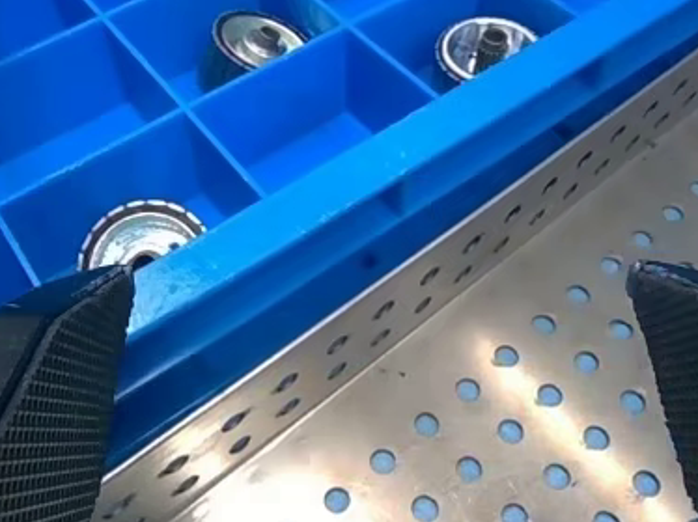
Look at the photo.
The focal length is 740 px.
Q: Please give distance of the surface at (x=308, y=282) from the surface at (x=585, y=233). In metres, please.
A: 0.106 m
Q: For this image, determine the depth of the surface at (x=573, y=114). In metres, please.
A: 0.219 m
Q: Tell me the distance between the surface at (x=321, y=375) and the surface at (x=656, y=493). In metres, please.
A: 0.090 m
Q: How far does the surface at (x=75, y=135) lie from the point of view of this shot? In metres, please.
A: 0.244 m
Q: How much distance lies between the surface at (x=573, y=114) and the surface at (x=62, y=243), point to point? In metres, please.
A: 0.153 m
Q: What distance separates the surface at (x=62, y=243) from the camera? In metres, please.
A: 0.206 m
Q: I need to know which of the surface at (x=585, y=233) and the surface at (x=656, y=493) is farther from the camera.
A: the surface at (x=585, y=233)
